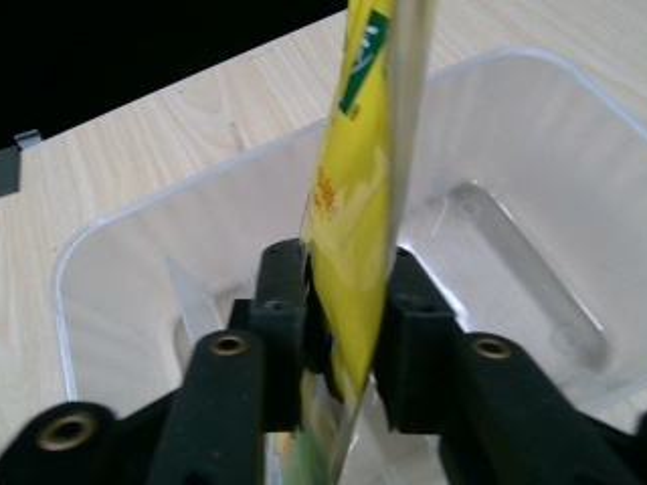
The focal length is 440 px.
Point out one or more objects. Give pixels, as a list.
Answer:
- clear plastic container (530, 190)
- yellow pouch (358, 190)

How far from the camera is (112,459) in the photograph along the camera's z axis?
0.055 metres

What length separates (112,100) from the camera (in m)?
0.768

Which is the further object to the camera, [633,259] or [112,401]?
[633,259]

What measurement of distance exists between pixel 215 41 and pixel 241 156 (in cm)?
65.4

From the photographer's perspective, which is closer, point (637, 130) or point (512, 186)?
point (637, 130)

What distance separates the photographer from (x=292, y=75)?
33.4cm

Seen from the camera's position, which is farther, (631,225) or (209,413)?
(631,225)

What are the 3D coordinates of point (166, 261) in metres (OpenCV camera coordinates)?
(-0.078, 0.010, 0.213)

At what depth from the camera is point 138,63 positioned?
0.728 metres

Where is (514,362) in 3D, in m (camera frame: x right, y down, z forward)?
(0.028, 0.018, 0.067)

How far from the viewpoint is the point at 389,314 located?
0.263ft

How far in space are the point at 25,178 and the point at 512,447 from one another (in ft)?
1.178

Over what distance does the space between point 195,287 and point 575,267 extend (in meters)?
0.204

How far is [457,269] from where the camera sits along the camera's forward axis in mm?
256

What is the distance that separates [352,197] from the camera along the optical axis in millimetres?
72

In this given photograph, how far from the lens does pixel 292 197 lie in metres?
0.218

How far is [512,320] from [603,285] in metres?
0.045
